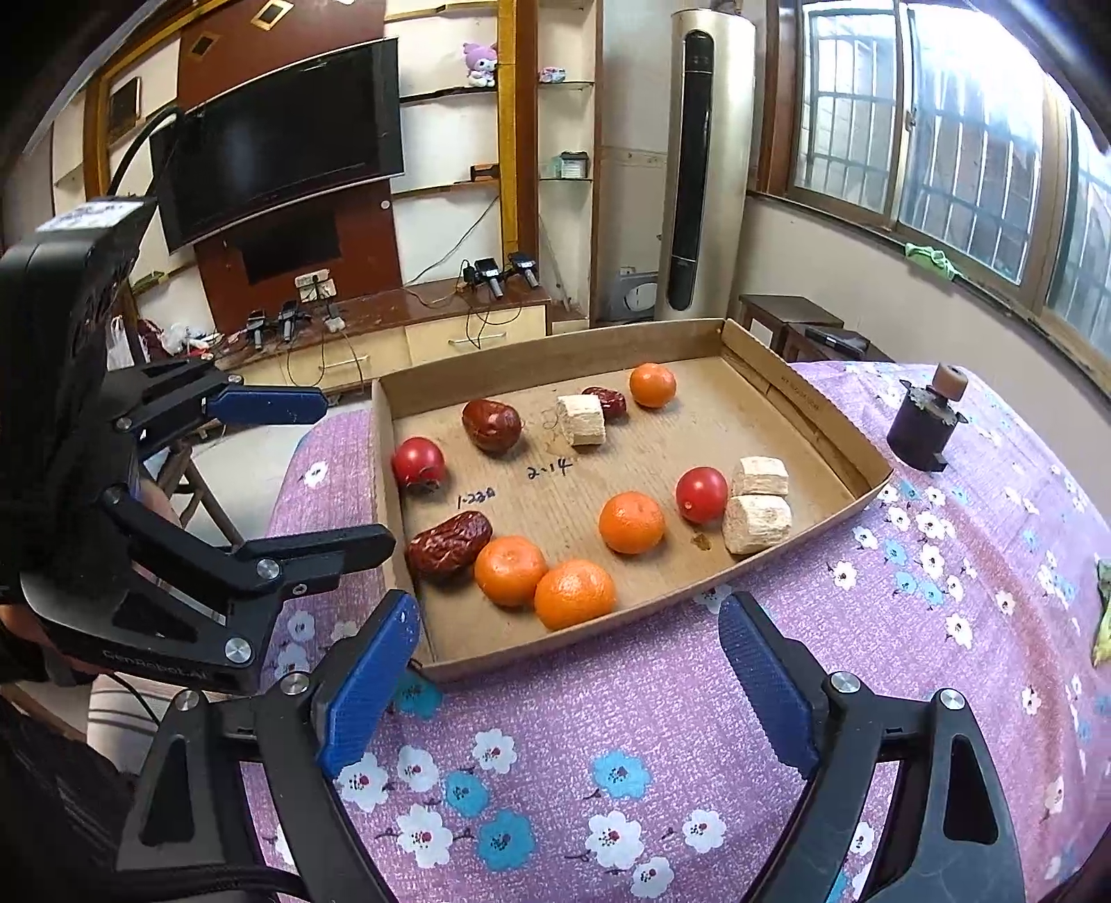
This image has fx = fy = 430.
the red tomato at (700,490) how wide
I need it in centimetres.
2.9
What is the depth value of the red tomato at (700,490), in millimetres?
221
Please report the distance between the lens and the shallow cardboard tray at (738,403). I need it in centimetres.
31.7
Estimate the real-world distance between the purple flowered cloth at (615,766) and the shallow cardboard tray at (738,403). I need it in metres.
0.272
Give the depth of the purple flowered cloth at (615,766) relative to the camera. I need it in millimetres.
146
